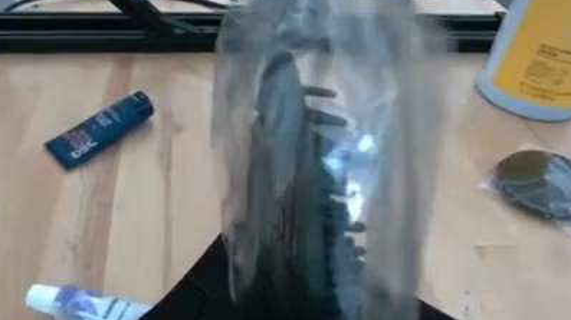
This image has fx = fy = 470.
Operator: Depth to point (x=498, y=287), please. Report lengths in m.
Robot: 0.358 metres
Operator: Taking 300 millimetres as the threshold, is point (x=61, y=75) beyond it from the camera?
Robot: yes
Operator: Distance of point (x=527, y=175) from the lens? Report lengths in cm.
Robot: 44.6 centimetres
